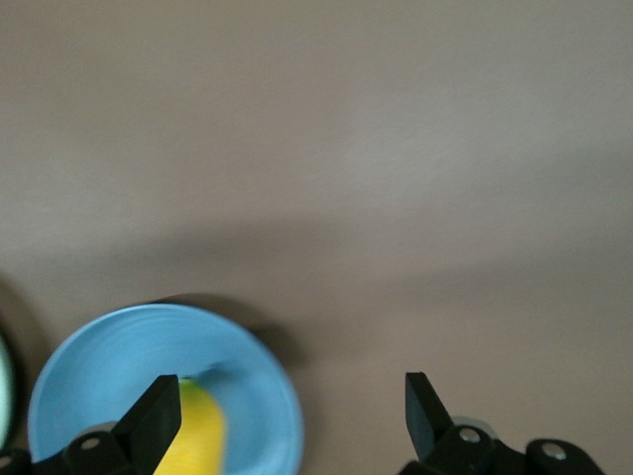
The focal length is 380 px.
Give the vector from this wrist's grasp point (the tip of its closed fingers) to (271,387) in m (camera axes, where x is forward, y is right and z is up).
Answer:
(0.131, -0.026, -0.055)

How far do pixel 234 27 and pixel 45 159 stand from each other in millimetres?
175

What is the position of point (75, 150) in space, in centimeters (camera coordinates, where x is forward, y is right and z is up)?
(28.8, -18.5, 6.7)

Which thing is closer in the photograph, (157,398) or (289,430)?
(157,398)

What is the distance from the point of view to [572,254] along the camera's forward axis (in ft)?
0.972

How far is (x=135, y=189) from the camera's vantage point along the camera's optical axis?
0.955ft

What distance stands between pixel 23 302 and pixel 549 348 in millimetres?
419

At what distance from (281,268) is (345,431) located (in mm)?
144

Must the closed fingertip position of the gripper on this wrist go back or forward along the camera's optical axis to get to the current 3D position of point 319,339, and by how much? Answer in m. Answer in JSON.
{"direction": "forward", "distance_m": 0.139}

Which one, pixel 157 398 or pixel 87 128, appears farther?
pixel 87 128

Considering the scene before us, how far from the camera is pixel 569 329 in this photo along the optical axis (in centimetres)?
30.2

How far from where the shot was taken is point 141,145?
28.8 cm

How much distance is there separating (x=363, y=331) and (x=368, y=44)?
0.218m

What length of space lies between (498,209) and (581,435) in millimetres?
200

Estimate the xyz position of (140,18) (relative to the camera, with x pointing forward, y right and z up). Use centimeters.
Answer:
(27.9, -13.1, 16.3)

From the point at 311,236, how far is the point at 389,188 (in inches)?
2.74

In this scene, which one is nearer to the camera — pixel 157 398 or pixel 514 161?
pixel 157 398

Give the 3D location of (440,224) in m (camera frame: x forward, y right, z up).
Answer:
(0.294, 0.093, 0.011)

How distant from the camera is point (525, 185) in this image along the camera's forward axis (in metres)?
0.291

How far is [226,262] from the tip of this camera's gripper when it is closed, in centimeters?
15.2

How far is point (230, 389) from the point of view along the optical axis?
0.300 meters

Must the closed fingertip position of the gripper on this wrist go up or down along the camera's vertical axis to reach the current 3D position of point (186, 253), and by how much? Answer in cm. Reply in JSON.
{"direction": "up", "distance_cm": 4.8}

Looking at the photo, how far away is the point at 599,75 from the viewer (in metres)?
0.284

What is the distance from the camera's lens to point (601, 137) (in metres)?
0.288

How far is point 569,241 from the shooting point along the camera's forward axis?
0.969 feet
